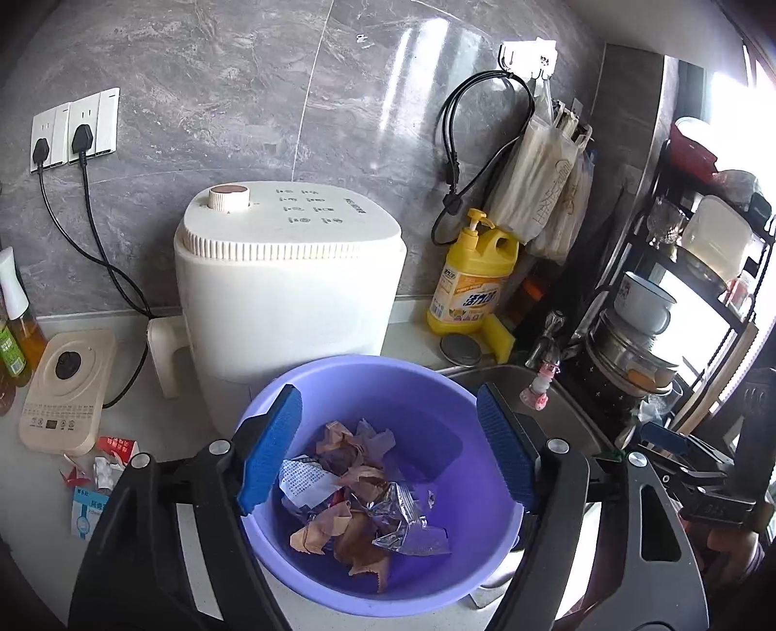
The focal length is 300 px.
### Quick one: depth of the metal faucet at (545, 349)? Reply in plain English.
I'd say 458 millimeters.

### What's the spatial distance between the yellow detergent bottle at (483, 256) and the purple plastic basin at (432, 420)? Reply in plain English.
Around 323 millimeters.

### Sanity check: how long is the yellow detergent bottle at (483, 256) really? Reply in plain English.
Estimated 216 millimeters.

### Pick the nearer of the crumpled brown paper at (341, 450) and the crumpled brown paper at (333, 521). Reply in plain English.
The crumpled brown paper at (333, 521) sits closer.

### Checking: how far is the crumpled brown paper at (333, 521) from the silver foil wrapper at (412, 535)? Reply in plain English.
roughly 62 millimeters

